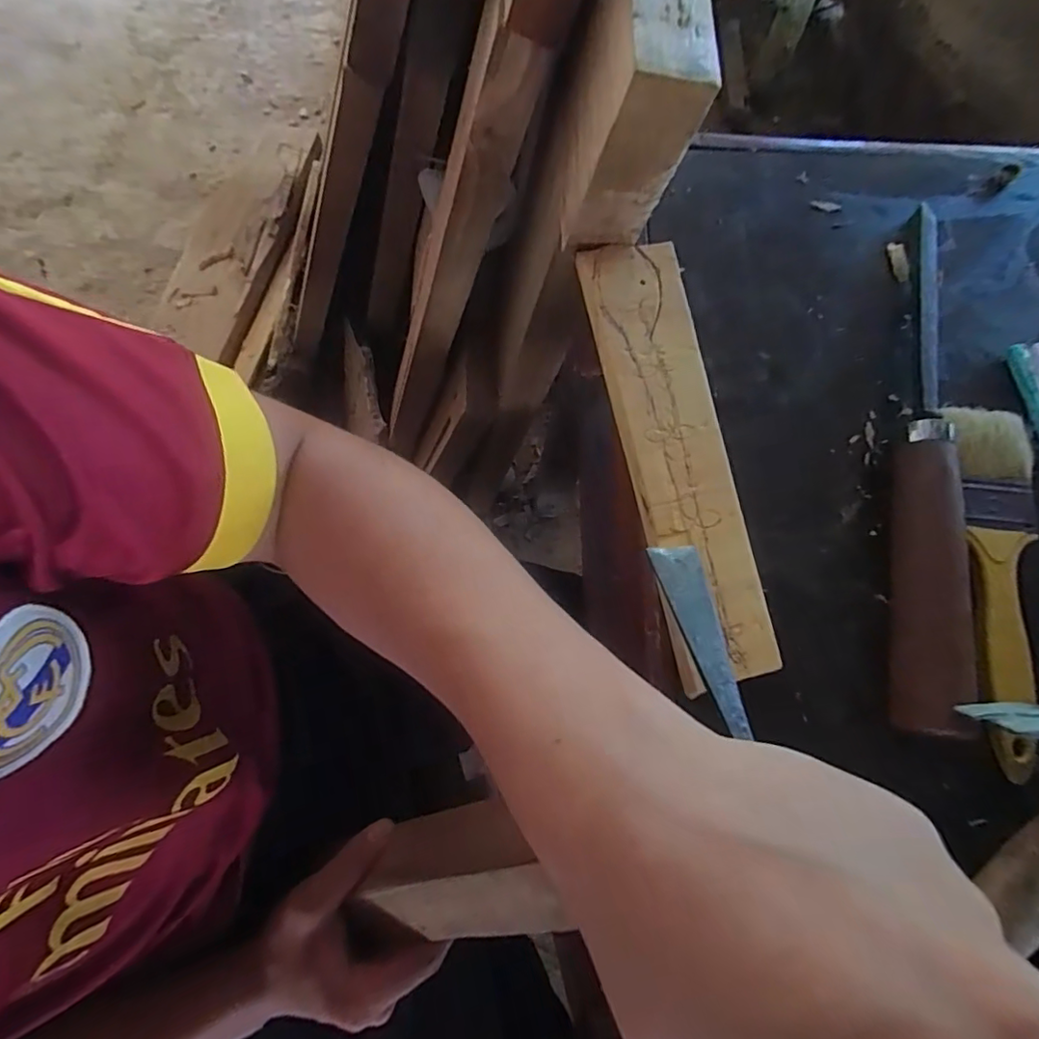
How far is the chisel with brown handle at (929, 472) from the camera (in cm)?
27.9
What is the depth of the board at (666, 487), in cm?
28.3
